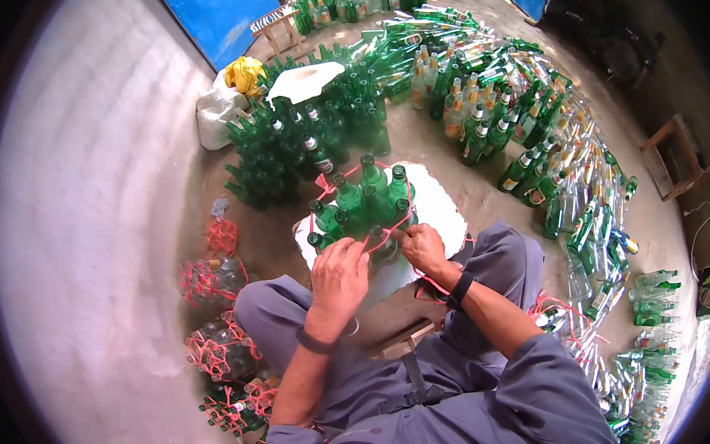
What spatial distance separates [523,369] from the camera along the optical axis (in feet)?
0.77

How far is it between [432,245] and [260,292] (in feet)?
1.09

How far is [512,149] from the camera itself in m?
0.88

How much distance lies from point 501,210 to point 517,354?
0.70m

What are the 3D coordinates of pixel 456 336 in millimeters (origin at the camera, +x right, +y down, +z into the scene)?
(196, 225, 412)

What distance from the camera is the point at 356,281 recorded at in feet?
1.18

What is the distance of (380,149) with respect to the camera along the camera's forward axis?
0.96 meters

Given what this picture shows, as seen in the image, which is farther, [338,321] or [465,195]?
[465,195]

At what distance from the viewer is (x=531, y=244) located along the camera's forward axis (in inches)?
13.44

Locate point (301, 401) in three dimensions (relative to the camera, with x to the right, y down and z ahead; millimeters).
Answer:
(-84, 269, 291)

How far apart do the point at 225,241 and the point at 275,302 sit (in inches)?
28.76

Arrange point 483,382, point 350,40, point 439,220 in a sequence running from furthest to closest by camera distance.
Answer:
1. point 350,40
2. point 439,220
3. point 483,382

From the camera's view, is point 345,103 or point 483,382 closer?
point 483,382

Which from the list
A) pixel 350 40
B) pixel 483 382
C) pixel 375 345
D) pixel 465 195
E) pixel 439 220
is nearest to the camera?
pixel 483 382

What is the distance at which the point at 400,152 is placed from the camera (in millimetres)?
959

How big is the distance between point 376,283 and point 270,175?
0.54 meters

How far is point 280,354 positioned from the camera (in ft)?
1.36

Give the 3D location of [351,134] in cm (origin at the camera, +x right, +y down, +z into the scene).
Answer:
(-1.8, -36.2, 97.2)

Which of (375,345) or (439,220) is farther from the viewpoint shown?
(375,345)

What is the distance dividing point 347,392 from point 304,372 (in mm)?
136

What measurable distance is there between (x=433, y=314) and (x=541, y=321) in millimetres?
417

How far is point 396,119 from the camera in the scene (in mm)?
1033

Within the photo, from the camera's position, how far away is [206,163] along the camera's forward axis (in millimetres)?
1153
